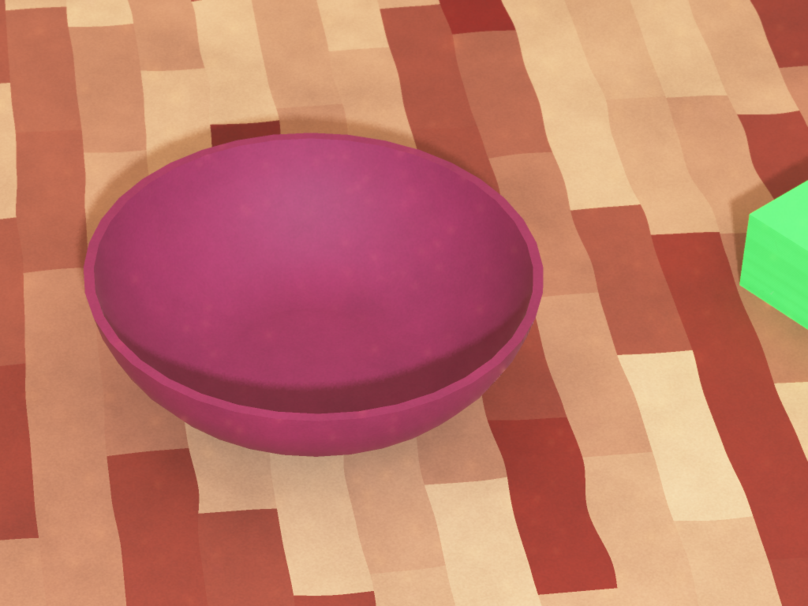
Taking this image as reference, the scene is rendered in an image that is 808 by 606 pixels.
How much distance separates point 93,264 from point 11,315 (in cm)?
5.7

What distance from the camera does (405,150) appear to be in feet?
2.769

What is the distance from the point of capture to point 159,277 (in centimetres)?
82.9

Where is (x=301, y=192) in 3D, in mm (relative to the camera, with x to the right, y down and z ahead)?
(-32, -35, 852)

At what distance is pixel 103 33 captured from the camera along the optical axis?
0.962m

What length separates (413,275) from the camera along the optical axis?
0.844 m

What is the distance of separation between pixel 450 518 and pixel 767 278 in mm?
143

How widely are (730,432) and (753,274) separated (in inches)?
2.68

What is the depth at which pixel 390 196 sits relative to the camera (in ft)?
2.786

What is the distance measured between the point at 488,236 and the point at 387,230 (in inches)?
1.47

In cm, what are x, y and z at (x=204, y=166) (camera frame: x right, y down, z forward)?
(-6.1, -4.2, 84.0)

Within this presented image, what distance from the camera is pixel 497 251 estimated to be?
0.825m

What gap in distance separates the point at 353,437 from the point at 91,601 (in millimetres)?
85

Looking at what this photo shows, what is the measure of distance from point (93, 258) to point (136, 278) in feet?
0.087

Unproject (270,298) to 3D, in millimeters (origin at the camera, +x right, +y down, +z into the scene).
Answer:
(-41, -1, 844)

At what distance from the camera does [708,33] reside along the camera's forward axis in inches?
38.35

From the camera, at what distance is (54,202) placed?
88.6 centimetres

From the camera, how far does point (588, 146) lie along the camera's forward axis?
91.9 cm
